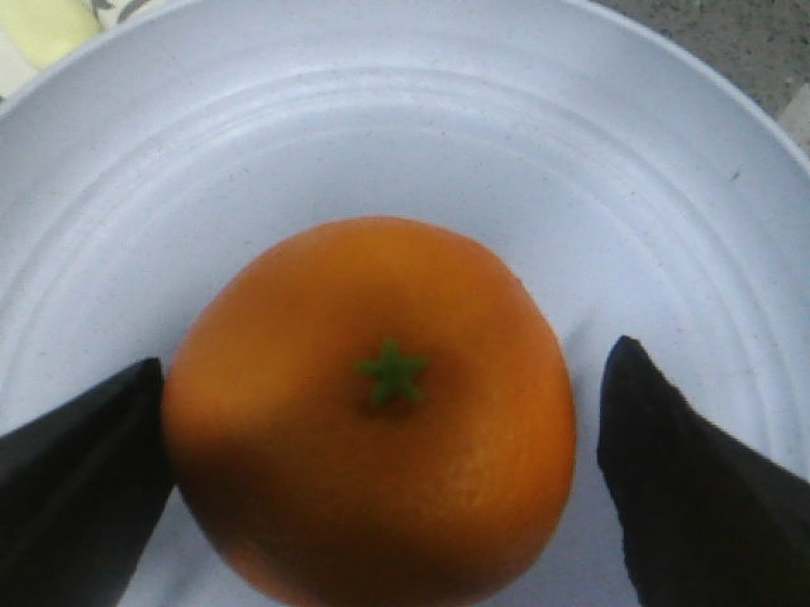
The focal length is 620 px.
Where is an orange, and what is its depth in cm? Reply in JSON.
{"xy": [370, 407], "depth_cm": 9.1}
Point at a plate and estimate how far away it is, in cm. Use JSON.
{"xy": [544, 129], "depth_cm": 16.8}
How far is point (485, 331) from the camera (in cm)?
9.9
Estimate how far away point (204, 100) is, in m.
0.16
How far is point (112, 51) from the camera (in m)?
0.15
